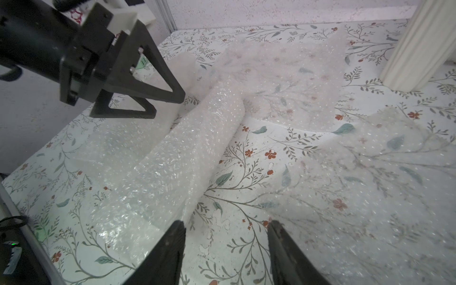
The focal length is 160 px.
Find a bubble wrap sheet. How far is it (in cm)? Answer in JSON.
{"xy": [287, 78], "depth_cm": 35.3}
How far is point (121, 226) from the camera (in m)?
0.163
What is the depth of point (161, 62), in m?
0.164
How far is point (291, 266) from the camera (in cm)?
6.4
